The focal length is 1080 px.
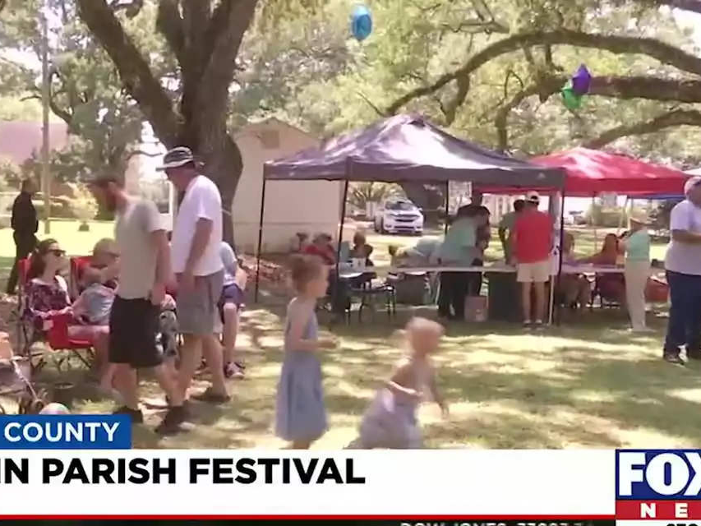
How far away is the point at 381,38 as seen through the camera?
67.4ft

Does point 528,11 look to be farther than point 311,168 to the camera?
Yes

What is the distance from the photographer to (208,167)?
12.3 m

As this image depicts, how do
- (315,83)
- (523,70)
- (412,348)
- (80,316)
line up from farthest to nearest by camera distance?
(315,83) > (523,70) > (80,316) > (412,348)

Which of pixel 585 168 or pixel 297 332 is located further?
pixel 585 168

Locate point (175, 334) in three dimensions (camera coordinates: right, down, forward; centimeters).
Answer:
(-112, 46, 689)

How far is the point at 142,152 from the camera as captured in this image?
39.4 metres

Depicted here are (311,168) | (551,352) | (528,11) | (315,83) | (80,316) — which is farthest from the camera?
(315,83)

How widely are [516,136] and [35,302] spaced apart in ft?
93.9

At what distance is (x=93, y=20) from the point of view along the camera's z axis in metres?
12.4

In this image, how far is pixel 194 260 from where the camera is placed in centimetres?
584

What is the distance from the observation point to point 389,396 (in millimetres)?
4041

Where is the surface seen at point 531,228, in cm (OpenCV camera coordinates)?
(186, -36, 1117)

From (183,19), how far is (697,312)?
7269 millimetres

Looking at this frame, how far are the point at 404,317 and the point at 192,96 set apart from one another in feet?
11.6

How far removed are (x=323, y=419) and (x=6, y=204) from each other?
35.6 meters

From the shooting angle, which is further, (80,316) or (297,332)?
(80,316)

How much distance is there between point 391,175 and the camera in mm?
10767

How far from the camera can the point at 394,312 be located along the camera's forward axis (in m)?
12.2

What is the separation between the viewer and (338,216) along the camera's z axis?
24.1 metres

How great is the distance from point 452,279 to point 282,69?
80.0 ft

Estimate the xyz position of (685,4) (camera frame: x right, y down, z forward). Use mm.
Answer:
(5065, -3907, 16488)

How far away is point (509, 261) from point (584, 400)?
4.75 meters
